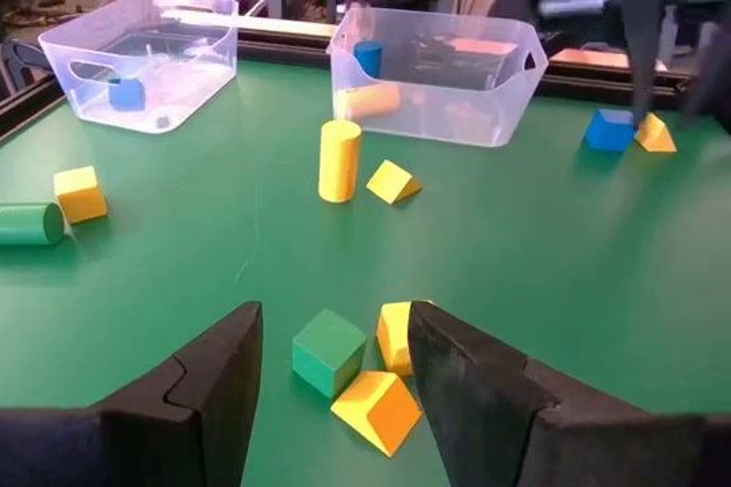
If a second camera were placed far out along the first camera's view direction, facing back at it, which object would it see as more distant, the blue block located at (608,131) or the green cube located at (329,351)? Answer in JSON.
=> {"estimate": "the green cube"}
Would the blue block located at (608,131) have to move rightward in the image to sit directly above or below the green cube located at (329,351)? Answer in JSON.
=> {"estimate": "no"}
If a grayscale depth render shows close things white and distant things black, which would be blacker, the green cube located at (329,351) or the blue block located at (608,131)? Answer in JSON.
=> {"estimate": "the blue block"}
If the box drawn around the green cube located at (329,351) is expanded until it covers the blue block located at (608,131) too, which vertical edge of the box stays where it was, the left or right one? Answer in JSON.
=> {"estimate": "left"}
